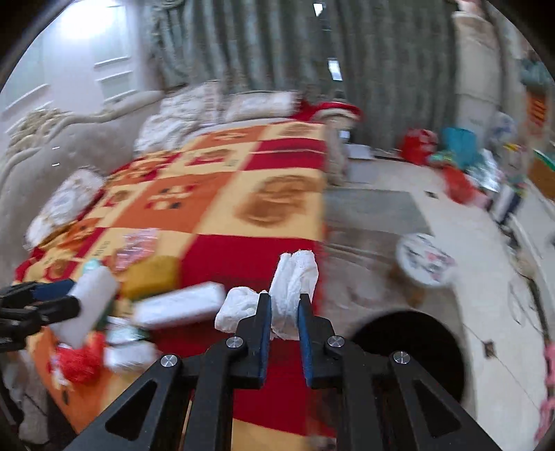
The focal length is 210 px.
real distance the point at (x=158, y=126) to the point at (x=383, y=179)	192.0 centimeters
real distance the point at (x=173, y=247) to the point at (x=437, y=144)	236.0 centimeters
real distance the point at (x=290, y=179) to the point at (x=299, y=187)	4.6 centimeters
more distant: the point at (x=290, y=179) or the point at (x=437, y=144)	the point at (x=437, y=144)
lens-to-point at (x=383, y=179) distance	140.1 centimeters
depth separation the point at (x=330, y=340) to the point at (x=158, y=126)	137.0 centimeters
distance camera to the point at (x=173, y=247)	36.9 centimeters
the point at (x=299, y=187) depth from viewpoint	45.9 centimeters
